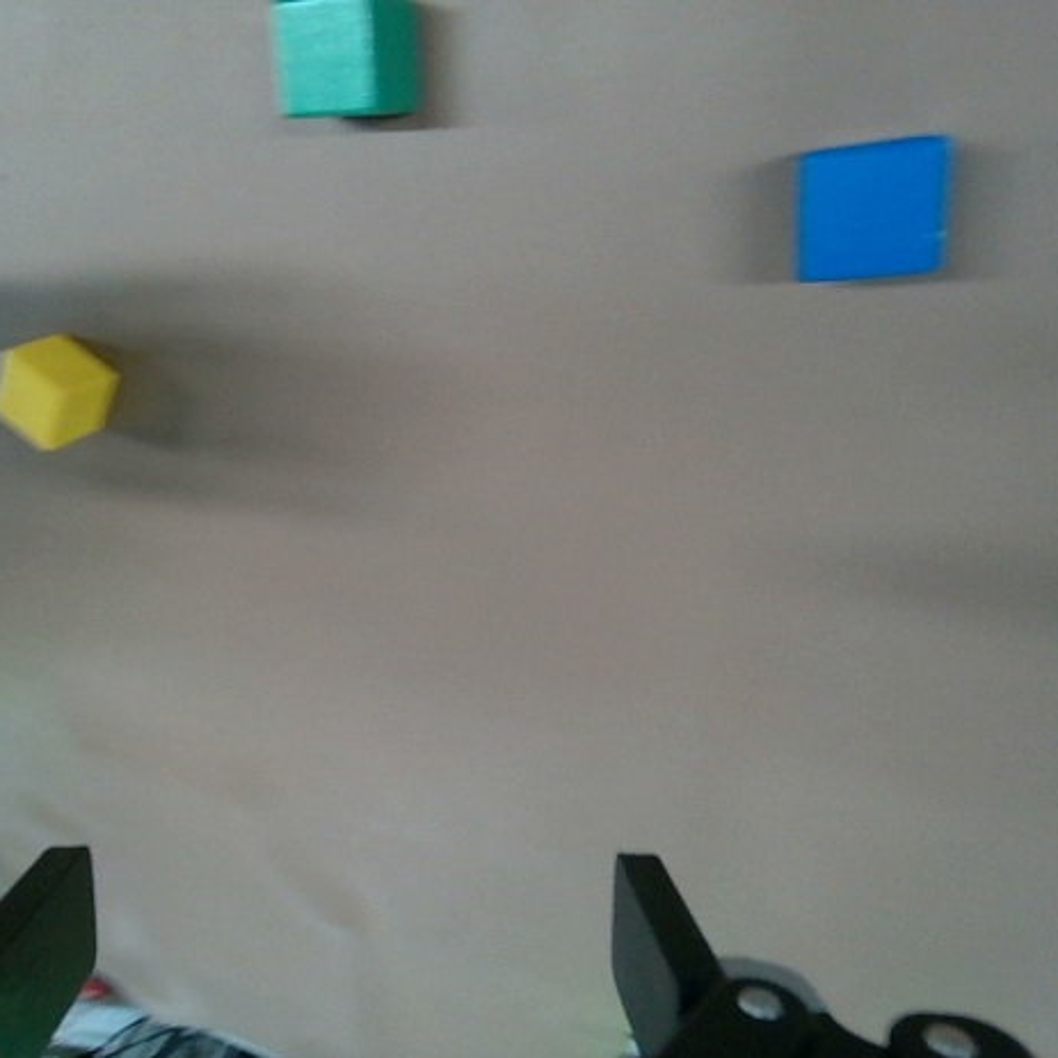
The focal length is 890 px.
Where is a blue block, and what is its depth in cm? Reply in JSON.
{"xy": [869, 199], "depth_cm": 34.1}
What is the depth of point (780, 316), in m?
0.414
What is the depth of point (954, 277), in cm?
38.0
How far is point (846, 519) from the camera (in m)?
0.440
